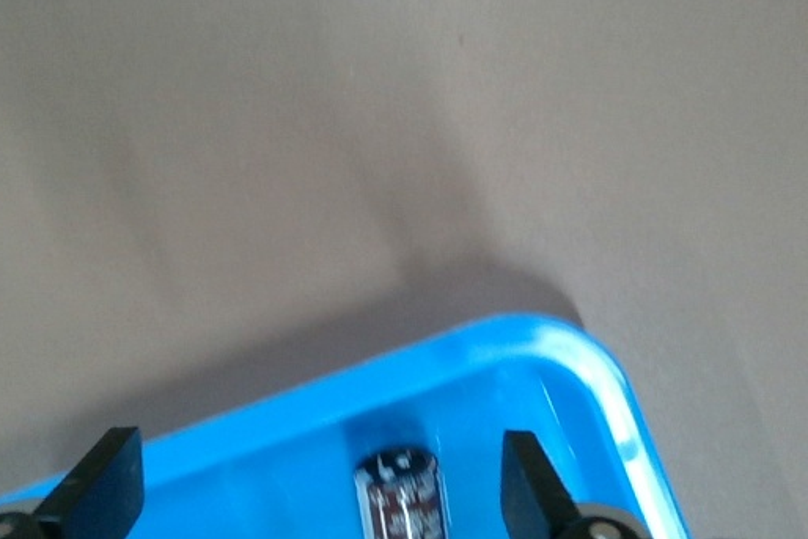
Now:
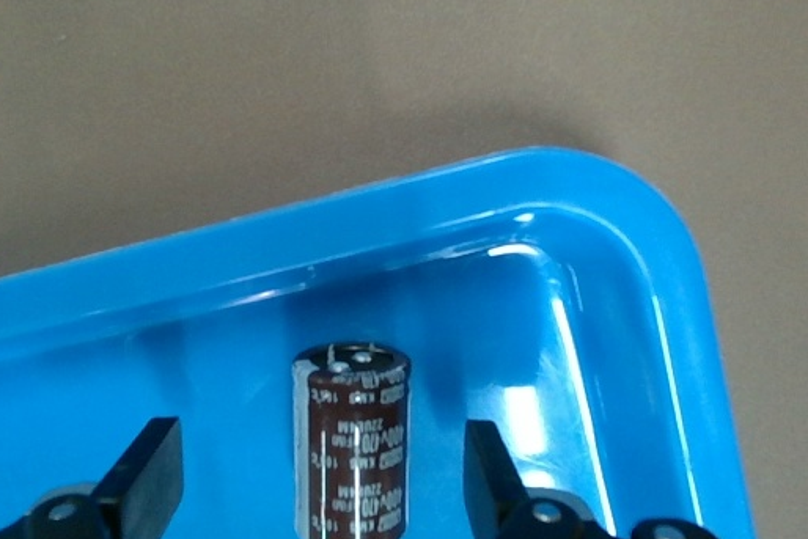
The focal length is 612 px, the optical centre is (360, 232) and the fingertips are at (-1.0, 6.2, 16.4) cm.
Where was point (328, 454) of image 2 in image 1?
out of view
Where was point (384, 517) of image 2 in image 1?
out of view
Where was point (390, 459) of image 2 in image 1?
[432, 538]
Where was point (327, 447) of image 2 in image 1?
[387, 535]
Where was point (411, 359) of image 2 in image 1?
[437, 460]
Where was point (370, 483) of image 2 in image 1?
out of view
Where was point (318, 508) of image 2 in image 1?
out of view
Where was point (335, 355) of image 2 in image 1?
[383, 463]
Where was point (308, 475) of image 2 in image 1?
out of view
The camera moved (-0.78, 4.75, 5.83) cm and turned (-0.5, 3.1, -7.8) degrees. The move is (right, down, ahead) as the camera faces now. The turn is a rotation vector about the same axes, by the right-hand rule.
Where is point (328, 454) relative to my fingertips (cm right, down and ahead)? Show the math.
In image 1: out of view, so can't triangulate
Estimated depth ≈ 14.5 cm
Right of the camera = (x − centre x) × depth ÷ focal length = (328 − 360) × 14.5 ÷ 612 = -0.8 cm
Down from the camera = (y − centre y) × depth ÷ focal length = (454 − 232) × 14.5 ÷ 612 = 5.3 cm
From the fingertips = (right, down, depth) − fingertips = (-0.8, 5.3, 14.5) − (-1.0, 6.2, 16.4) = (0.2, -0.9, -1.9) cm
Between the fingers? maybe
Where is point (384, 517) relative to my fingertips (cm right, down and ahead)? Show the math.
In image 1: out of view, so can't triangulate
Estimated depth ≈ 14.8 cm
Right of the camera = (x − centre x) × depth ÷ focal length = (384 − 360) × 14.8 ÷ 612 = 0.6 cm
Down from the camera = (y − centre y) × depth ÷ focal length = (517 − 232) × 14.8 ÷ 612 = 6.9 cm
From the fingertips = (right, down, depth) − fingertips = (0.6, 6.9, 14.8) − (-1.0, 6.2, 16.4) = (1.6, 0.7, -1.6) cm
Between the fingers? yes
